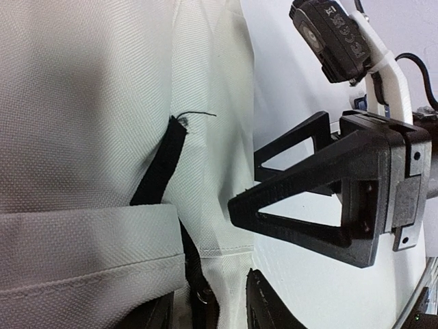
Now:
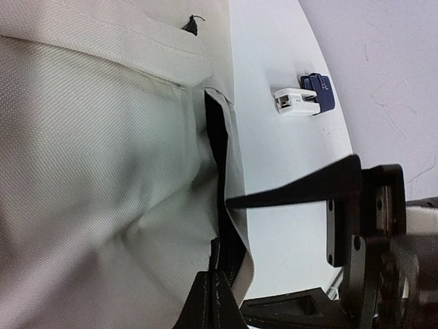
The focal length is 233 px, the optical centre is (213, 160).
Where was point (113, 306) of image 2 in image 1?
out of view
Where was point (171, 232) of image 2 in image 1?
out of view
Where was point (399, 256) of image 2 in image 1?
on the gripper
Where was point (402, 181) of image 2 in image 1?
moved
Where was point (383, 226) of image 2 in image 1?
moved
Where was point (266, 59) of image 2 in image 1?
[308, 81]
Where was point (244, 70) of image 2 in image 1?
[277, 103]
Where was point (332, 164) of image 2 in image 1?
moved
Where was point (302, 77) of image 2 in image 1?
[355, 100]
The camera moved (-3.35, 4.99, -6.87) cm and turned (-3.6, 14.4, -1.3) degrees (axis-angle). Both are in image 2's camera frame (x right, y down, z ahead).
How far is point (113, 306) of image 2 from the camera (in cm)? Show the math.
Same point in image 1: out of view, so can't triangulate
Depth ~ 9.7 cm
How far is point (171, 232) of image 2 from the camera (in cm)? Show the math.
Same point in image 1: out of view, so can't triangulate
Depth ~ 13.2 cm
